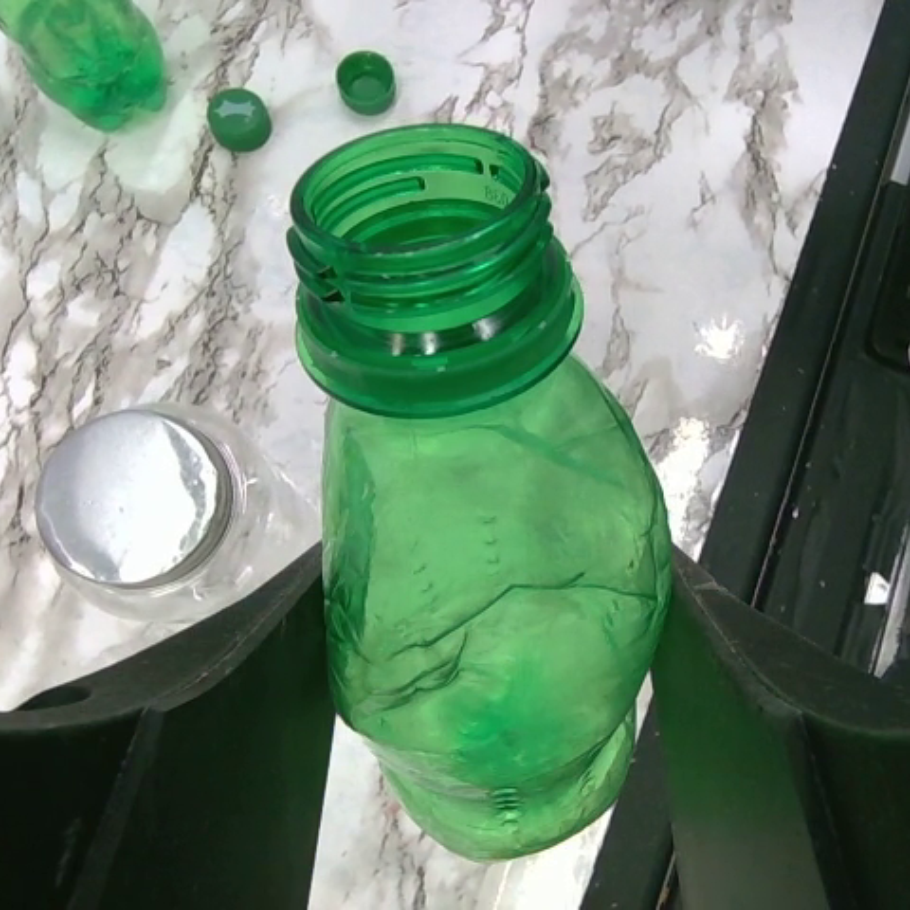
Straight-line distance, the translucent green plastic bottle at pixel (x=499, y=539) to the dark green cap at pixel (x=364, y=74)? Give it in metres.
0.366 metres
Camera-to-dark green cap at pixel (x=364, y=74) range? Give it in metres.
0.384 metres
Would the translucent green plastic bottle at pixel (x=499, y=539) go between two walls 0.09 metres apart?
yes
